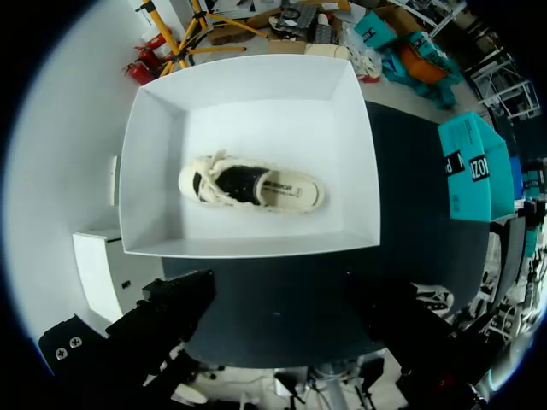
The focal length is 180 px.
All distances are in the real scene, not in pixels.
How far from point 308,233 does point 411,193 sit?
0.276 metres

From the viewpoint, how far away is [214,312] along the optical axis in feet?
1.132

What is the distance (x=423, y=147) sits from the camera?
13.74 inches

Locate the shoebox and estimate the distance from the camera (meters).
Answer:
[249,95], 0.317 meters

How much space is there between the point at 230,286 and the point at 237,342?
0.547 feet

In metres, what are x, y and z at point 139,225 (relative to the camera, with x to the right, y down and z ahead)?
(-0.245, 0.028, 0.250)

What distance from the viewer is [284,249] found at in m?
0.235

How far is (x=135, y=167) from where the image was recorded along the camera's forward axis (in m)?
0.234

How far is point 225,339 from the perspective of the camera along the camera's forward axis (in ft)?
1.137

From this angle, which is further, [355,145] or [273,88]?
[273,88]

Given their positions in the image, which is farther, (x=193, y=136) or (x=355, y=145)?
(x=193, y=136)

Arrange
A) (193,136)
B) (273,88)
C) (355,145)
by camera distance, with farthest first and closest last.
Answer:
(193,136) → (273,88) → (355,145)

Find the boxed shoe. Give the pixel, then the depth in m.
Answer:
(255,185), 0.264 m

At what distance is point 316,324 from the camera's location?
0.348 m

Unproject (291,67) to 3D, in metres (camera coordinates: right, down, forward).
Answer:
(0.022, -0.238, 0.232)

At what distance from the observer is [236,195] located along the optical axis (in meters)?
0.273

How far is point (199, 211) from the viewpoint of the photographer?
342 millimetres

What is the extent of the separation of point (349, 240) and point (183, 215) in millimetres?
319

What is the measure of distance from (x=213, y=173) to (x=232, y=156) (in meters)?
0.078
